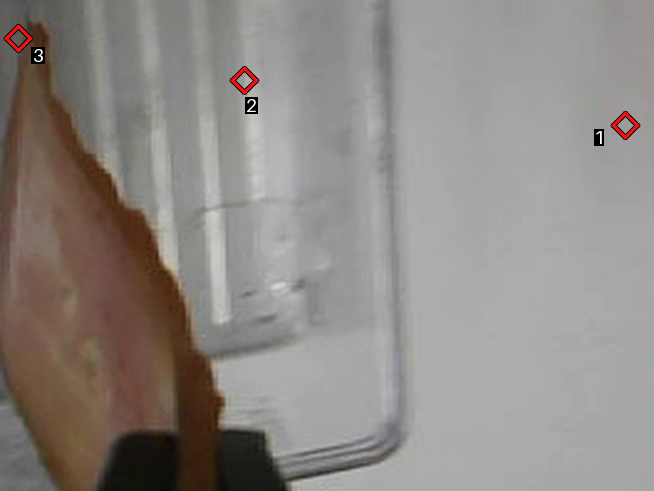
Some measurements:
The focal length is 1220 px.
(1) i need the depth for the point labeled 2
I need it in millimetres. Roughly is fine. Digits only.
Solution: 273
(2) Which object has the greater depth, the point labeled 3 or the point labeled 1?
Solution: point labeled 1
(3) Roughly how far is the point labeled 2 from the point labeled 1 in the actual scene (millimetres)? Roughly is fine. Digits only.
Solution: 96
